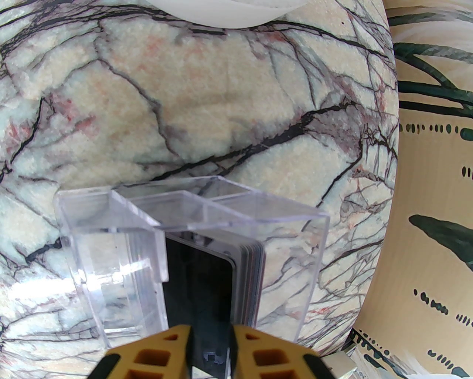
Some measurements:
Operator question: how far should I jog the arm left/right and up/down to center on the dark card @ <200, 288> in mm?

Left: 7 mm; up: 9 mm

Operator question: how far should I jog the arm left/right and up/down to center on the credit cards @ <251, 281> in mm?

Right: 12 mm; up: 17 mm

